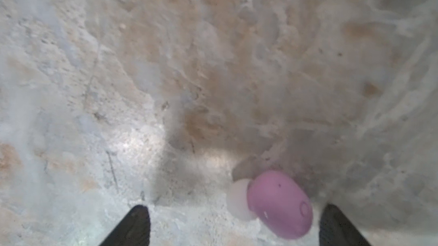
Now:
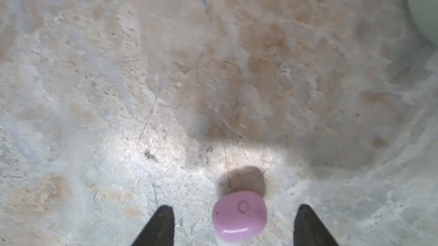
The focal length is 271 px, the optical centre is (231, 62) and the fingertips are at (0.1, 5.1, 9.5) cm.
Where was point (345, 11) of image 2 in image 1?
out of view
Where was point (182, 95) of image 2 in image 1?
[128, 39]
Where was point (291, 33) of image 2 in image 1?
out of view
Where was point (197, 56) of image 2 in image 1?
out of view
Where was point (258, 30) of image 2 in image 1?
out of view
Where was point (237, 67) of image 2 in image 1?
[188, 0]
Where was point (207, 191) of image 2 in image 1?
[168, 157]
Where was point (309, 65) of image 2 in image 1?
out of view
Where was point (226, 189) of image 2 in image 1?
[190, 155]
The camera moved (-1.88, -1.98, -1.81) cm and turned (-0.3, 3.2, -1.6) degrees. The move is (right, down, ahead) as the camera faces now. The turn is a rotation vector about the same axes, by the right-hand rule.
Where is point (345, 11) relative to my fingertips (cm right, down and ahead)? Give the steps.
Same point in image 1: out of view, so can't triangulate
Depth by eye ≈ 8.9 cm
Right of the camera = (x - centre x) × depth / focal length = (345 - 231) × 8.9 / 271 = 3.7 cm
Down from the camera = (y - centre y) × depth / focal length = (11 - 62) × 8.9 / 271 = -1.7 cm
From the fingertips = (right, down, depth) - fingertips = (3.7, -1.7, 8.9) - (0.1, 5.1, 9.5) = (3.6, -6.8, -0.6) cm
Between the fingers? no
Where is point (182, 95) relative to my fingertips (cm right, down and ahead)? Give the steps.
Same point in image 1: (128, 39)
Lens distortion: small
Without the rotation = (128, 39) rotated by (0.3, -3.2, 1.6) degrees = (111, 34)
Shift in x = 111 - 182 = -71 px
Pixels from centre = 111 - 231 = -120 px
Depth = (focal length × move right - pixels from centre × move ahead) / shift = (271 × (-1.88) - (-120) × (-1.81)) / (-71) = (-509.48 - 217.2) / (-71) = -726.68 / (-71) = 10.2 cm
Right of the camera = (x - centre x) × depth / focal length = (182 - 231) × 10.2 / 271 = -1.8 cm
Down from the camera = (y - centre y) × depth / focal length = (95 - 62) × 10.2 / 271 = 1.2 cm
From the fingertips = (right, down, depth) - fingertips = (-1.8, 1.2, 10.2) - (0.1, 5.1, 9.5) = (-1.9, -3.9, 0.7) cm
Between the fingers? no
